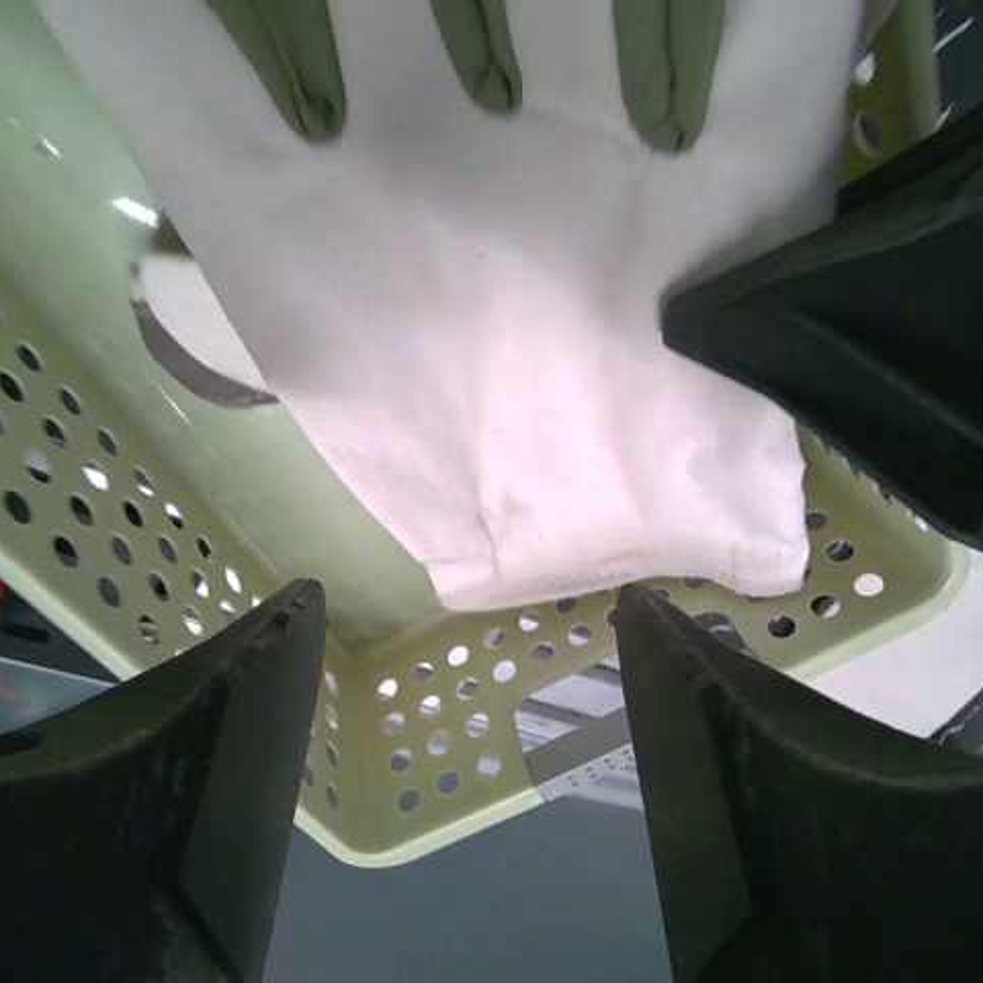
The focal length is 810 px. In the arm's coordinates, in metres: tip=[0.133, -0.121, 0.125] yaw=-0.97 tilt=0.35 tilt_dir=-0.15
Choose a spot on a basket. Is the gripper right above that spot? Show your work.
Basket: pixel (1, 394)
Spot straight below the gripper: (410, 424)
Gap right in the picture ≈ -0.096 m
Gap up in the picture ≈ 0.012 m
Picture right, in the arm's axes = (cos(yaw), sin(yaw)) = (cos(-0.97), sin(-0.97)) = (0.565, -0.825)
Picture up, in the arm's axes = (-sin(yaw), cos(yaw)) = (0.825, 0.565)
Move = gap right × picture right + gap up × picture up = -0.096 × (0.565, -0.825) + 0.012 × (0.825, 0.565) = (-0.044, 0.086) m
New position = tip + move = (0.133, -0.121) + (-0.044, 0.086) = (0.089, -0.035) m
Distance to move = √((-0.044)² + 0.086²) = 0.097 m
Lined up (within 0.02 m)? 0.097 ≥ 0.02, so no
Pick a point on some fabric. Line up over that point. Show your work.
Fabric: pixel (441, 277)
Spot straight below the gripper: (410, 424)
Gap right in the picture ≈ 0.008 m
Gap up in the picture ≈ 0.040 m
Picture right, in the arm's axes = (cos(yaw), sin(yaw)) = (cos(-0.97), sin(-0.97)) = (0.565, -0.825)
Picture up, in the arm's axes = (-sin(yaw), cos(yaw)) = (0.825, 0.565)
Move = gap right × picture right + gap up × picture up = 0.008 × (0.565, -0.825) + 0.040 × (0.825, 0.565) = (0.038, 0.016) m
New position = tip + move = (0.133, -0.121) + (0.038, 0.016) = (0.171, -0.105) m
Distance to move = √(0.038² + 0.016²) = 0.041 m
Already lined up (within 0.02 m)? 0.041 ≥ 0.02, so no
